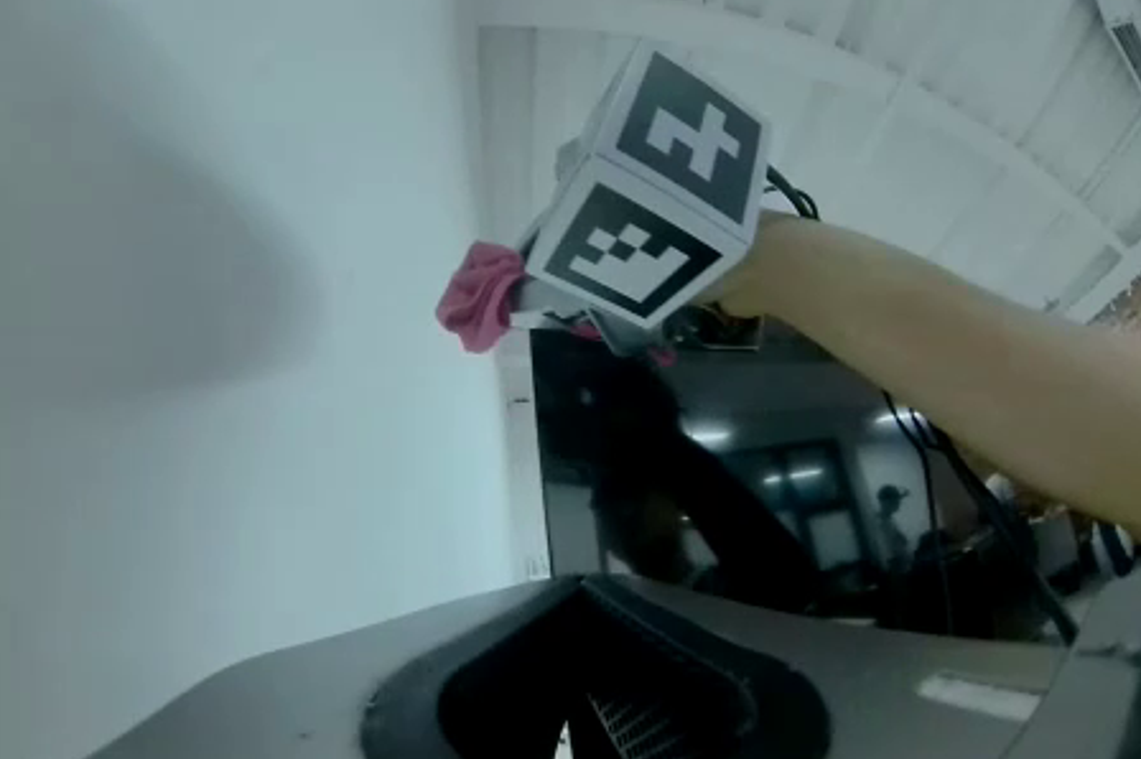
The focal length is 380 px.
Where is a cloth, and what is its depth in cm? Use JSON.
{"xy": [472, 309], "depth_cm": 24.6}
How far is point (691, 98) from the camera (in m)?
0.111
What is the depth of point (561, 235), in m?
0.136
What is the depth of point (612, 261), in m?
0.142
